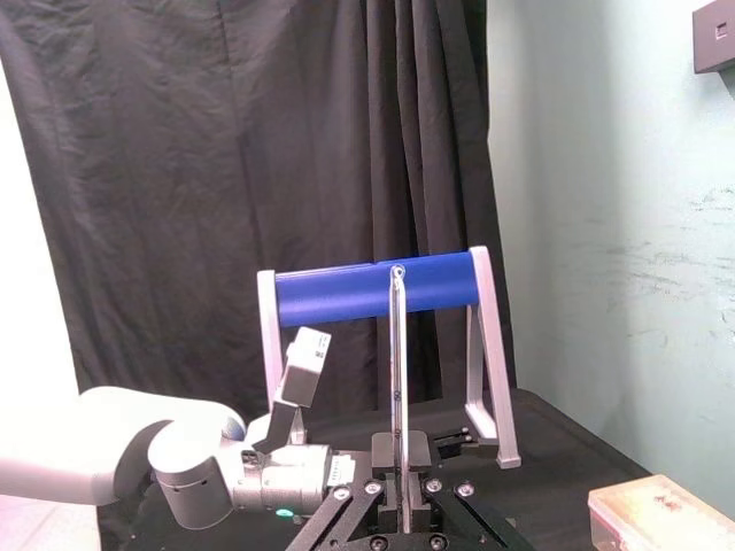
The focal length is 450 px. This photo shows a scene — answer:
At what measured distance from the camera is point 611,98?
2.834 feet

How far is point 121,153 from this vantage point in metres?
1.289

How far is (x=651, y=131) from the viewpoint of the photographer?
30.88 inches

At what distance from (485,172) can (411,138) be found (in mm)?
187

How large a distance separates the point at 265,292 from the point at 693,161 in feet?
2.269

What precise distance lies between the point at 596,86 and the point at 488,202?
313mm

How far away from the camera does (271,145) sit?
4.042 ft

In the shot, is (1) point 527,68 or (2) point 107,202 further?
(2) point 107,202

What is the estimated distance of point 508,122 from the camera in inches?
49.15

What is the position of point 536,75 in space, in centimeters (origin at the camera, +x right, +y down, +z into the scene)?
(40.0, -50.5, 109.1)

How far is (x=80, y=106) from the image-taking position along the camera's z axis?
1292mm

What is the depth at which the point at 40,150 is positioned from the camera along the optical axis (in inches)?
51.92

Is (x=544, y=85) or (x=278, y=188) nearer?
(x=544, y=85)

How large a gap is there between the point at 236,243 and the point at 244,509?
3.274 ft

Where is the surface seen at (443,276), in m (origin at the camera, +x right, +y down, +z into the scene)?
(0.093, -0.009, 0.585)

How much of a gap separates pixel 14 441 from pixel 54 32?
4.548 ft

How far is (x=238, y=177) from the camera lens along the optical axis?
1254mm

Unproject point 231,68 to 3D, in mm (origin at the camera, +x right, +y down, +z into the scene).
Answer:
(-381, -582, 1216)

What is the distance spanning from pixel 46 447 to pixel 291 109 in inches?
40.84

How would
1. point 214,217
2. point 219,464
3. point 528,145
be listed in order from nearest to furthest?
point 219,464 → point 528,145 → point 214,217

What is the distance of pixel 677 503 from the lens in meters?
0.398

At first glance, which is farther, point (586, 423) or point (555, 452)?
point (586, 423)

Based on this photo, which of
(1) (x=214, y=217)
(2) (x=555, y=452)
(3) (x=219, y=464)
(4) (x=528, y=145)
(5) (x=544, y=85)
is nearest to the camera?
(3) (x=219, y=464)
